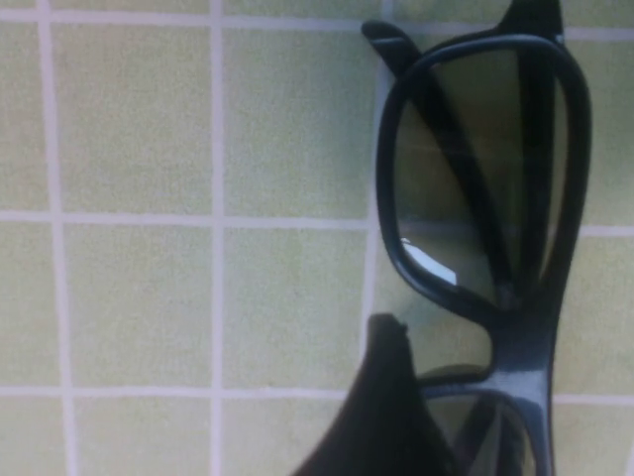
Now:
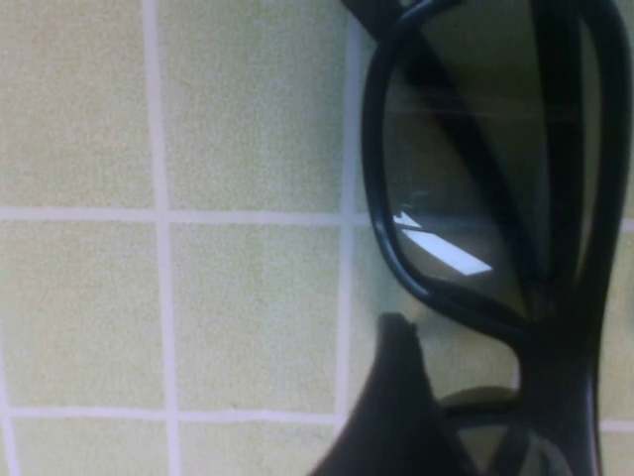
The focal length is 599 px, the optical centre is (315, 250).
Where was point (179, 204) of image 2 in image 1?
[233, 212]
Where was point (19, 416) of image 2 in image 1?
[82, 396]
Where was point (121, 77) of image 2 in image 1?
[190, 106]
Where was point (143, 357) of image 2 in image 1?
[194, 342]
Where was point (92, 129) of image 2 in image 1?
[163, 148]
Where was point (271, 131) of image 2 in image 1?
[312, 152]
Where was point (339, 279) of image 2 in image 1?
[363, 275]
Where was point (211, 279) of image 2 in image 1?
[256, 275]
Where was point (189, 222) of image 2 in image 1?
[240, 227]
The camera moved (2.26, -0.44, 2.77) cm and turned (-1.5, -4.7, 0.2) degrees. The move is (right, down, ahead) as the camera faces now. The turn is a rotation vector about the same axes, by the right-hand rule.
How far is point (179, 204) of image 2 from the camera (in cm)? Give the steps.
Same point in image 1: (233, 212)
Lens distortion: small
Corrected for the turn = (233, 212) rotated by (1.5, 4.7, -0.2) degrees = (282, 197)
Shift in x = 282 - 179 = 103 px
Pixels from centre = 282 - 315 = -33 px
Depth = (focal length * move right - pixels from centre * move ahead) / shift = (599 * 2.26 - (-33) * 2.77) / 103 = (1353.74 - (-91.41)) / 103 = 1445.15 / 103 = 14.0 cm
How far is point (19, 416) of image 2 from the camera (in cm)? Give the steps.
Same point in image 1: (82, 396)
Lens distortion: small
Corrected for the turn = (82, 396) rotated by (1.5, 4.7, -0.2) degrees = (139, 376)
Shift in x = 139 - 19 = 120 px
Pixels from centre = 139 - 315 = -176 px
Depth = (focal length * move right - pixels from centre * move ahead) / shift = (599 * 2.26 - (-176) * 2.77) / 120 = (1353.74 - (-487.52)) / 120 = 1841.26 / 120 = 15.3 cm
